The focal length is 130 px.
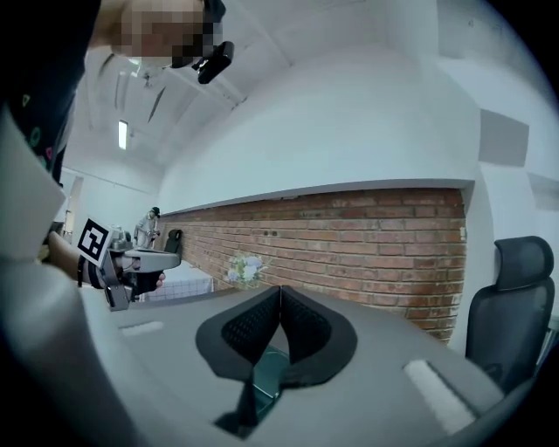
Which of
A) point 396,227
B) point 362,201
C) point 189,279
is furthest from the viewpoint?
point 189,279

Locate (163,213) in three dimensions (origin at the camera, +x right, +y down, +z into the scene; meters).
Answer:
(-2.408, -0.159, 2.148)

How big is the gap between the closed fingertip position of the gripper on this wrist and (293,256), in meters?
0.65

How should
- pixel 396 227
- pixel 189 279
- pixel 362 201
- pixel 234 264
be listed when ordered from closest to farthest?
pixel 396 227, pixel 362 201, pixel 234 264, pixel 189 279

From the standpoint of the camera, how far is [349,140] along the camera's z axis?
54.4cm

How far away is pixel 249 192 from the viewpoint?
0.83 m

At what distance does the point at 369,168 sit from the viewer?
19.01 inches

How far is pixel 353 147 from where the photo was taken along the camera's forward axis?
53.2 centimetres

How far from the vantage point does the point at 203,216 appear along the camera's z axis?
1.40 m

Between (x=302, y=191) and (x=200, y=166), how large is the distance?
142.9cm

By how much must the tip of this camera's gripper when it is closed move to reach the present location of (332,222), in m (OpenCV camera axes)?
(0.271, -0.048, 0.554)

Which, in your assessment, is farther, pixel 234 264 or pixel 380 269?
pixel 234 264

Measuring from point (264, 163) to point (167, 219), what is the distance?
2.95 m

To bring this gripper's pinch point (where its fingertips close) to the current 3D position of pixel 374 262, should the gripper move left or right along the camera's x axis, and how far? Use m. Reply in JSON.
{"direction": "right", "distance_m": 0.434}

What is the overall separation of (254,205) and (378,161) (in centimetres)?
81.6

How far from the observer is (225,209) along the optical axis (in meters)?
1.17

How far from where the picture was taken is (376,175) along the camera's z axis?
0.47 m

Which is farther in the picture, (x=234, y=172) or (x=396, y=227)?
(x=234, y=172)

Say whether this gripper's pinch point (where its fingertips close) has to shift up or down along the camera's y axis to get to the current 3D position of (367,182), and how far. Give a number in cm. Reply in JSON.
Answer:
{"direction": "up", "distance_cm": 22.1}

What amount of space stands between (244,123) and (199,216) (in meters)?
1.16

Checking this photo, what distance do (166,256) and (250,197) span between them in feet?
2.29

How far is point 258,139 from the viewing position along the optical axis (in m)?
0.90

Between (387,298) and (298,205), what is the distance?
673 millimetres

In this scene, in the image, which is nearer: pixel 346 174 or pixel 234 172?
pixel 346 174

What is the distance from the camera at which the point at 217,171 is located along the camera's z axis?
1.12 m

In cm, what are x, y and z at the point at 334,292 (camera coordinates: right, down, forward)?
(26.1, 35.4, 58.5)

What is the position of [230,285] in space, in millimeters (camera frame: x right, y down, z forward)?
(-420, 526, 964)
